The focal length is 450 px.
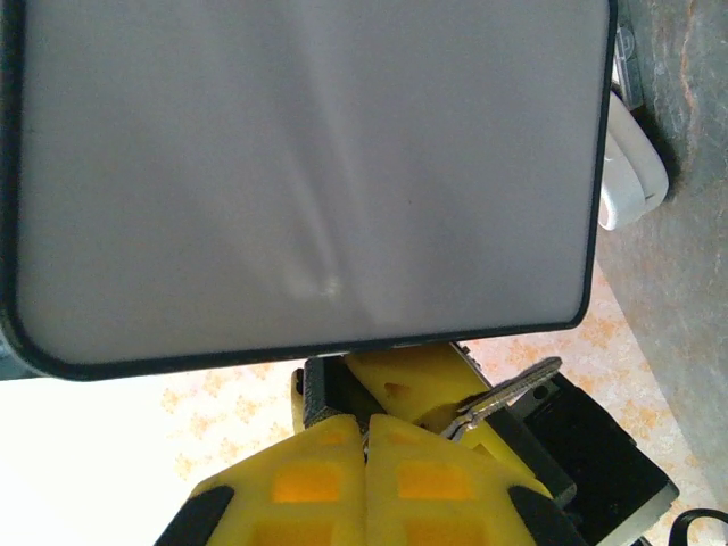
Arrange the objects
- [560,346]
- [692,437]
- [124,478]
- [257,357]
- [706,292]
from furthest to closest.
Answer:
[124,478], [560,346], [692,437], [706,292], [257,357]

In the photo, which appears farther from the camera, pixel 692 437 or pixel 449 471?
pixel 692 437

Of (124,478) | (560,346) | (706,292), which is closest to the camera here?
(706,292)

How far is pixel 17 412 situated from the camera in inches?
44.05

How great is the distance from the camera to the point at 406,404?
0.110 meters

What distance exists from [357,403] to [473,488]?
4.8 centimetres

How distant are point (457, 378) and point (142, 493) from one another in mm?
1105

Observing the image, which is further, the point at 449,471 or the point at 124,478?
the point at 124,478

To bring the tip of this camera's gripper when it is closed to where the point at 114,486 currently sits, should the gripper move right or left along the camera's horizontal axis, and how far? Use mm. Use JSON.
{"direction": "left", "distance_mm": 575}

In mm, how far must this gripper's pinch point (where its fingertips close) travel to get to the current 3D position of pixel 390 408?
17

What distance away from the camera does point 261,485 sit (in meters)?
0.065

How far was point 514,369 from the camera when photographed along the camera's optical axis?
0.741 metres

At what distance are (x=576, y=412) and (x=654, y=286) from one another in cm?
35.1

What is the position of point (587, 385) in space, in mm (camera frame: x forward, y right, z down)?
(697, 345, 183)

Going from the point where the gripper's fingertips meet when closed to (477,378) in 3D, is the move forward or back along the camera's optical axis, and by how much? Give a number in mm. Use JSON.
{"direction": "forward", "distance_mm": 22}

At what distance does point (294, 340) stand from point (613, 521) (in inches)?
3.93

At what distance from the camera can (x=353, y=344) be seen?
9.9 centimetres

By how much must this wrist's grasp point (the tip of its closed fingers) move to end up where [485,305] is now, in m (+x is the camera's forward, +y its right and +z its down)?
(0.013, 0.028, -0.027)

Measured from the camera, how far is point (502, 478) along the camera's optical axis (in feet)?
0.215

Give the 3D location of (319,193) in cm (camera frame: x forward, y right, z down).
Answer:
(9.2, -1.0, -1.6)

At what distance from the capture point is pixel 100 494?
3.289ft

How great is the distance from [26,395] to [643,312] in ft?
4.479

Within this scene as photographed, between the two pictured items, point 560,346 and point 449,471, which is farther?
point 560,346

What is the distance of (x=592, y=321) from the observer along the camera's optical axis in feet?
2.327

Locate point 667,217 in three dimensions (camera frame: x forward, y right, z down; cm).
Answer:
(33.5, 22.7, -3.9)

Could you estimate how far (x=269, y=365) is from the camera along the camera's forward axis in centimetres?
91.3
